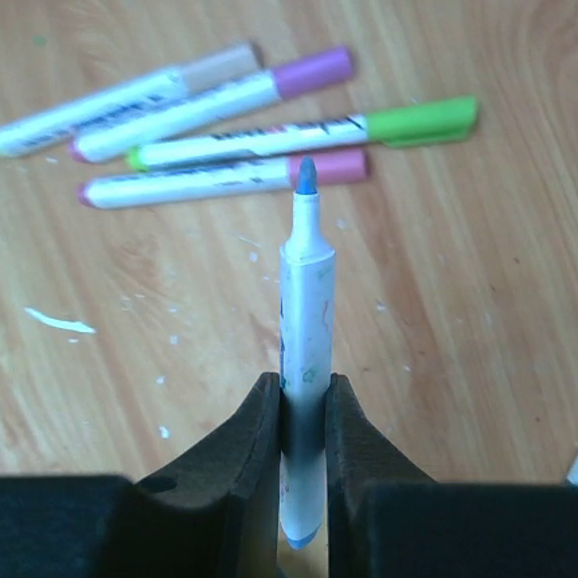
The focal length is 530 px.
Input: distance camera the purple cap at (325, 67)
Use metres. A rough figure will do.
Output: About 0.20 meters from the camera.
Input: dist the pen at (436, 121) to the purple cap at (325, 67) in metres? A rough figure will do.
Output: 0.05 meters or so.
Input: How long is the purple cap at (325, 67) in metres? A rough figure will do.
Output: Around 0.03 meters long.
